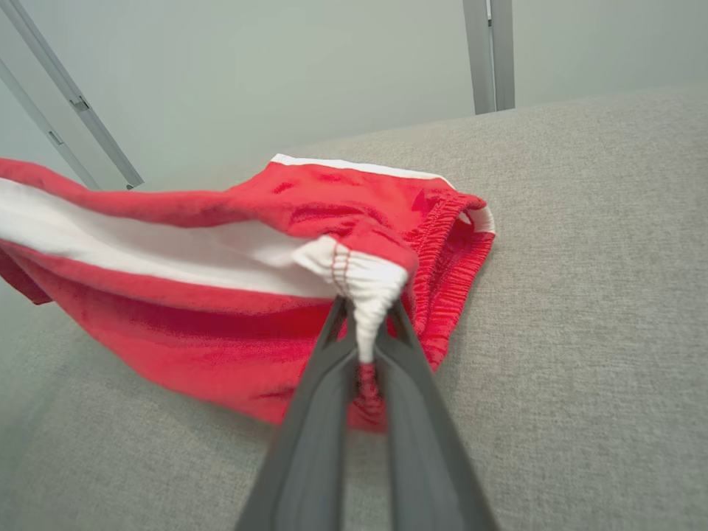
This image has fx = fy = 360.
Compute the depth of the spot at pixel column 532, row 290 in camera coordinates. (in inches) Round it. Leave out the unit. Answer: 8
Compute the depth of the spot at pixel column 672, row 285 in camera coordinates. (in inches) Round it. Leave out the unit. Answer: 7
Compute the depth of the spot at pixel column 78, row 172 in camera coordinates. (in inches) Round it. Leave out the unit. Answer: 37
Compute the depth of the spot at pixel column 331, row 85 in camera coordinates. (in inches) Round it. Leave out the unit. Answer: 29
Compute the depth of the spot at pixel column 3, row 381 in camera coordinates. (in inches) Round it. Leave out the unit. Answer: 12
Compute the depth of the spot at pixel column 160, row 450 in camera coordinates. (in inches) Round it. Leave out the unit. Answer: 8
